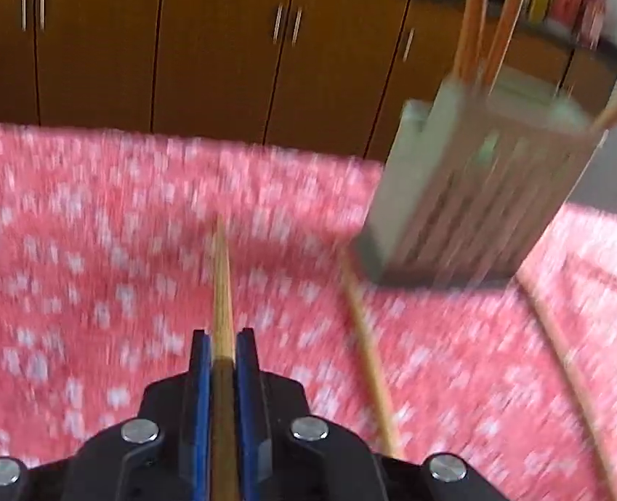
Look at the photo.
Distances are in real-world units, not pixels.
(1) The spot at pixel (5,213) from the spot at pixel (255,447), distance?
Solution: ~27.1 centimetres
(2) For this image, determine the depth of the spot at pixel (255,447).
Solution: ~7.7 centimetres
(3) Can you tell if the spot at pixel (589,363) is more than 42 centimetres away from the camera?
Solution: no
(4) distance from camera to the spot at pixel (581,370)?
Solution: ~29.0 centimetres
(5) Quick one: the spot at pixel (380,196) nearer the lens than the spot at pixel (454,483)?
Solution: no
